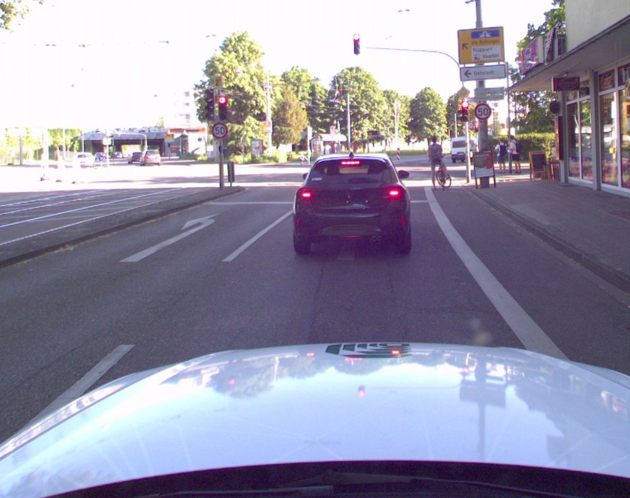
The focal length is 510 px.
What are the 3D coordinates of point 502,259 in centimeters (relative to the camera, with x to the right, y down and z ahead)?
(251, 13, 678)

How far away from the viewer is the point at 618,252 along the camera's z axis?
248 inches

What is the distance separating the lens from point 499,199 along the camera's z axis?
12587mm

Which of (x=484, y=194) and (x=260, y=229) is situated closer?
(x=260, y=229)

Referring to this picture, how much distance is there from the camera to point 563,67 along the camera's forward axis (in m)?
11.9

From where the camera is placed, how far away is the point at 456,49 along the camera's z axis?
16148mm

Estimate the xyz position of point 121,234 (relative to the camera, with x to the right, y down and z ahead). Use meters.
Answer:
(-3.46, -0.33, 9.81)

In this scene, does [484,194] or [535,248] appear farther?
[484,194]

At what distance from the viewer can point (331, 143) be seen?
2457 inches

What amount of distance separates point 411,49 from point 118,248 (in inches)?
595

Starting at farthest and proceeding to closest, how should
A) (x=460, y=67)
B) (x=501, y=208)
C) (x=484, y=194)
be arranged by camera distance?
1. (x=460, y=67)
2. (x=484, y=194)
3. (x=501, y=208)

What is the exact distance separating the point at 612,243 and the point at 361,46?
15368mm

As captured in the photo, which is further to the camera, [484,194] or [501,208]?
[484,194]

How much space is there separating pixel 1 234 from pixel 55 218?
2.35 meters

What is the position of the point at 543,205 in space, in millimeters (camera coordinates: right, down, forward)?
(5042, -936, 10935)

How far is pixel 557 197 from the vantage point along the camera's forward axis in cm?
1203

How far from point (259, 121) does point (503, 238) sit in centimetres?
5547

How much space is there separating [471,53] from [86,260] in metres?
13.7

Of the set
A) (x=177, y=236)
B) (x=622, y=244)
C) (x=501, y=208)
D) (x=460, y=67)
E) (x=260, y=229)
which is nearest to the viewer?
(x=622, y=244)

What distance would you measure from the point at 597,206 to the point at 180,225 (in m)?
8.45

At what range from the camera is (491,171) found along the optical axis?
2772 centimetres

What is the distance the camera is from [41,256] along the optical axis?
315 inches

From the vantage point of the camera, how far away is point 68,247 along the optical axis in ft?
28.4
